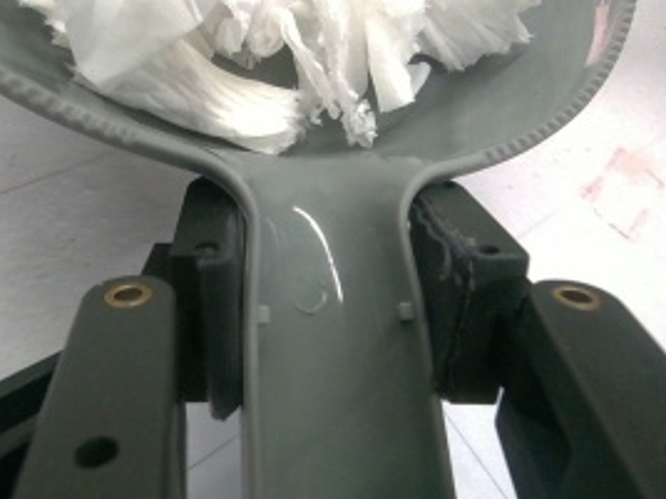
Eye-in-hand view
[INFO] deeper of pixel (90, 192) and pixel (346, 172): pixel (90, 192)
[INFO] viewer distance to pixel (160, 281) (millimeters): 75
[INFO] distance camera to pixel (401, 93) (millimeters): 110
[INFO] sensor-to-pixel (234, 261) distance (millimeters): 78
[INFO] est. distance pixel (401, 93) to pixel (127, 132) (millimeters): 54
[INFO] lens-to-pixel (75, 135) distance (millimeters): 161
[INFO] depth to pixel (127, 132) (millimeters): 85
